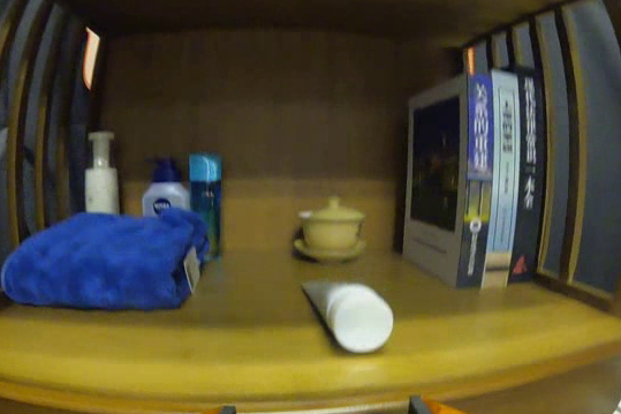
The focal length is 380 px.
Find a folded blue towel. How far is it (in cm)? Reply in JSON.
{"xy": [105, 260], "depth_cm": 27.4}
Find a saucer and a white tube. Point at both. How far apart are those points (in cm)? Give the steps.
Saucer: at (331, 255), depth ≈ 45.5 cm
White tube: at (349, 314), depth ≈ 22.3 cm
Offset in the image plane ≈ 4.4 cm
Depth offset = 45.5 - 22.3 = 23.2 cm
Total distance = sqrt(offset in the image plane^2 + depth offset^2) = sqrt(4.4^2 + 23.2^2) = 23.6 cm
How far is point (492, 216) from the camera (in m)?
0.352
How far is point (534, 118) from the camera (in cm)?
33.4
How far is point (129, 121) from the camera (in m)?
0.457
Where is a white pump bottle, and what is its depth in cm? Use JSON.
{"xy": [101, 173], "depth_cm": 42.0}
